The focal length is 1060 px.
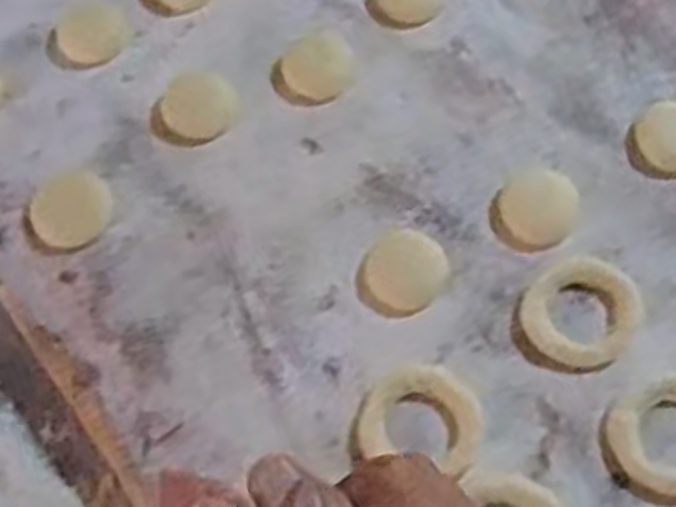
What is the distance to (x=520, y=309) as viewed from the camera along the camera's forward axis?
549 millimetres

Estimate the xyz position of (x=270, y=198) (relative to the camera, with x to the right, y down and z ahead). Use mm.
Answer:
(-37, -30, 583)

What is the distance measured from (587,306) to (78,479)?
271 mm

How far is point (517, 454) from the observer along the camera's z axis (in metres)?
0.517

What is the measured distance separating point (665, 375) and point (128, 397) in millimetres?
269

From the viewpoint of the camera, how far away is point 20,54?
625mm

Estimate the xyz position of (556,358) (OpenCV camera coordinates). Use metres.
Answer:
(0.110, 0.053, 0.535)

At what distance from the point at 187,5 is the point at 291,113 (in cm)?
9.8

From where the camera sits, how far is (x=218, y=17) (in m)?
0.632

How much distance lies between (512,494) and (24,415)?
0.251 metres

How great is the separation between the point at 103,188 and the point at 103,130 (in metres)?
0.039

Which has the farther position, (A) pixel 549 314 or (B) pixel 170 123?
(B) pixel 170 123

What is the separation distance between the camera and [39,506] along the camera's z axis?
1.752 ft

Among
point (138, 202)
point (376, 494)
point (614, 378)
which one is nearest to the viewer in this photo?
point (376, 494)

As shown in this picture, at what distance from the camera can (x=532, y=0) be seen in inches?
25.18

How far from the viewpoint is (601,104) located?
1.996 ft

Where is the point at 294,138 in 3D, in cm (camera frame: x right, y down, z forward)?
(-2.5, -6.6, 60.0)

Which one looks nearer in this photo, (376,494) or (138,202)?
(376,494)

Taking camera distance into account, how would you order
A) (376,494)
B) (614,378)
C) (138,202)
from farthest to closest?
(138,202), (614,378), (376,494)

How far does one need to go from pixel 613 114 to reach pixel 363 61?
0.149 metres

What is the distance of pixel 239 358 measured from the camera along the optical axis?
54.3 centimetres

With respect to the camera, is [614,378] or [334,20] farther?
[334,20]

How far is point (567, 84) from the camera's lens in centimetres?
61.5
